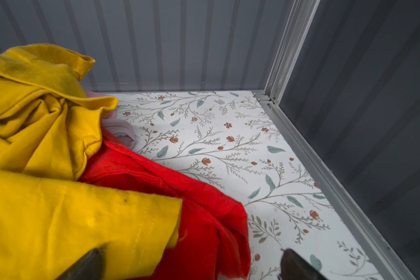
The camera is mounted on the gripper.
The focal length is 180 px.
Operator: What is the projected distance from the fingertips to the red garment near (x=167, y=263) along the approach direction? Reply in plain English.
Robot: 0.025 m ahead.
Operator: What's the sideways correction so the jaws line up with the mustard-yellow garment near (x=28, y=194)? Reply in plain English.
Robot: 0.098 m left or so.
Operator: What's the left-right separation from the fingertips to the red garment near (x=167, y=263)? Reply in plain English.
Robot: It comes to 0.018 m left.
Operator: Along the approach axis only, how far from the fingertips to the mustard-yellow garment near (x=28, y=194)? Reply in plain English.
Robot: Around 0.026 m forward.
